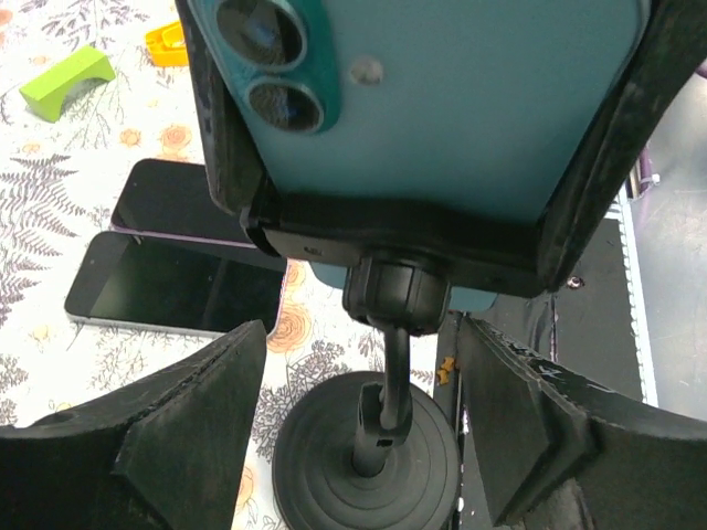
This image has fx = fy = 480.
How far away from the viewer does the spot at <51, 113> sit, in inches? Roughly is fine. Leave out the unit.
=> 17
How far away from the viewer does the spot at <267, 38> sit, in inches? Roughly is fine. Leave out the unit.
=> 3
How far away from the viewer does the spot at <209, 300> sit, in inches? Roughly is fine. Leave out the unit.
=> 13
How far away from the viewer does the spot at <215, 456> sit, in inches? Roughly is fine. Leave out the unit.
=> 4
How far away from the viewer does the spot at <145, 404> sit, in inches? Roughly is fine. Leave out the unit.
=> 3
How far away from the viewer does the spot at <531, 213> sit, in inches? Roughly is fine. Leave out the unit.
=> 4
